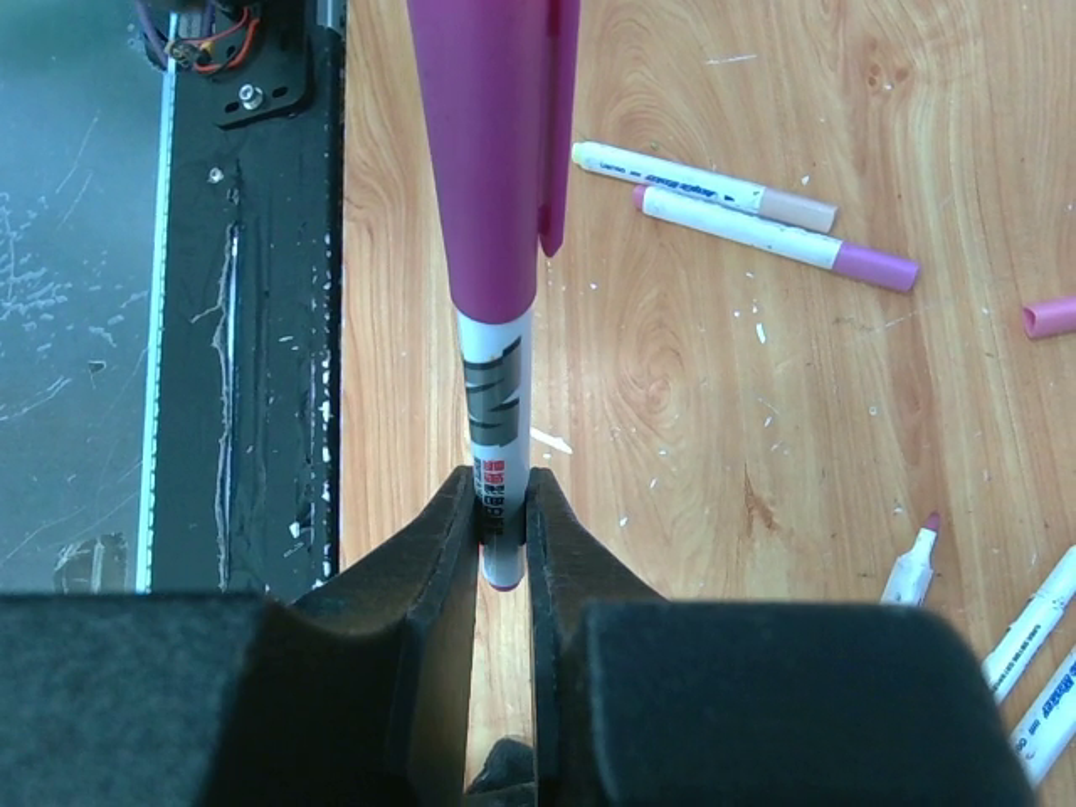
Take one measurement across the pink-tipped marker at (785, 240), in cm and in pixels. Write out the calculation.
Actual span ~ 12.3 cm
Endpoints: (633, 196), (915, 279)
Apparent span = sqrt((915 - 633)**2 + (279 - 196)**2) = 294 px
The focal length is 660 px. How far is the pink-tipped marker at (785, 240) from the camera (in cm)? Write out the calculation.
Depth = focal length * actual span / apparent span = 660 * 12.3 / 294 = 27.6 cm
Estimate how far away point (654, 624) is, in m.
0.033
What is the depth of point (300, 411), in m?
0.353
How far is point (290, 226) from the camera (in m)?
0.373
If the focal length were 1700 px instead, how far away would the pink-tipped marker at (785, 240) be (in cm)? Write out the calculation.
Depth = focal length * actual span / apparent span = 1700 * 12.3 / 294 = 71.1 cm
